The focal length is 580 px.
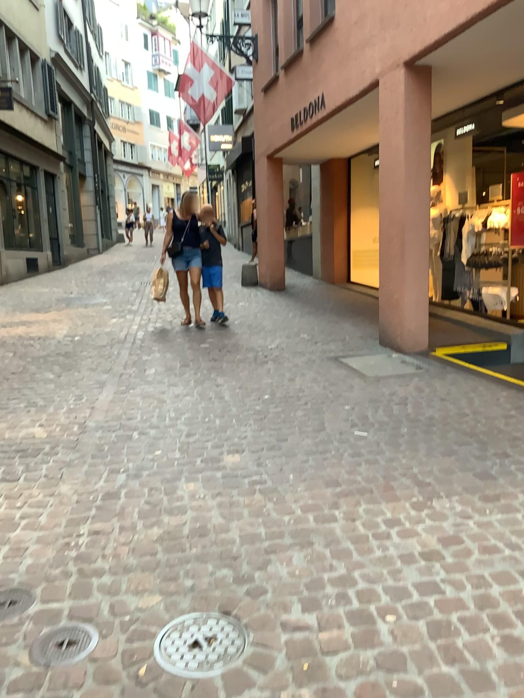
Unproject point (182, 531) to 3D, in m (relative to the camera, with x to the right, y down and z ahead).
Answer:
(-0.34, 0.83, 2.51)

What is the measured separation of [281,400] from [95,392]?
1480 mm

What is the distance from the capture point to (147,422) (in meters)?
3.88

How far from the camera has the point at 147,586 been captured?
2.14 meters

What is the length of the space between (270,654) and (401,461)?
160 centimetres

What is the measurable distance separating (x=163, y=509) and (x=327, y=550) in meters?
0.81

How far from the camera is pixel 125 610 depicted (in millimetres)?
2006

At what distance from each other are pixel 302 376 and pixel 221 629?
314 cm

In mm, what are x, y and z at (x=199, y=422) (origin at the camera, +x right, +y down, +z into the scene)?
(-412, 543, 3873)

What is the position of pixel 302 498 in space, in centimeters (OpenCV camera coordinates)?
(20, 75, 278)

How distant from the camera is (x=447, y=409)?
3.97 m

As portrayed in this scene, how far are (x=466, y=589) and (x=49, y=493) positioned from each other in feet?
6.47

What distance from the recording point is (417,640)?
1.81 meters

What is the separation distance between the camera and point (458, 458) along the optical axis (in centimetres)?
316

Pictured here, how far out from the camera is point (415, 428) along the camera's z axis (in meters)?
3.64

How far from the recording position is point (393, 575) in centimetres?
215

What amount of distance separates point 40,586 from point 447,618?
1.45 m

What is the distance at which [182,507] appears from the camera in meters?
2.73
